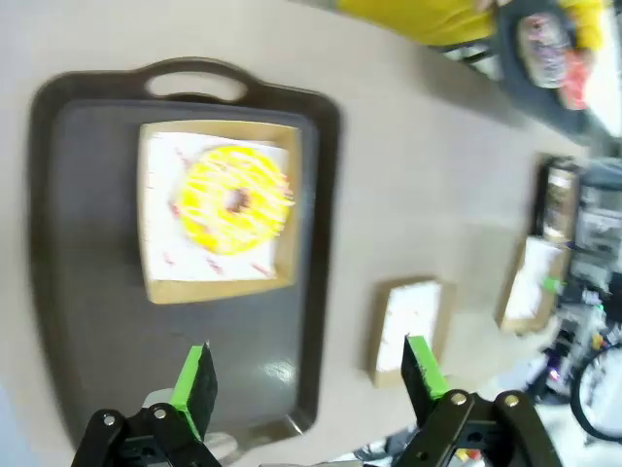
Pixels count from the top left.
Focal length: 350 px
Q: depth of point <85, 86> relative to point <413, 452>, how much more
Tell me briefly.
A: By about 15.3 centimetres.
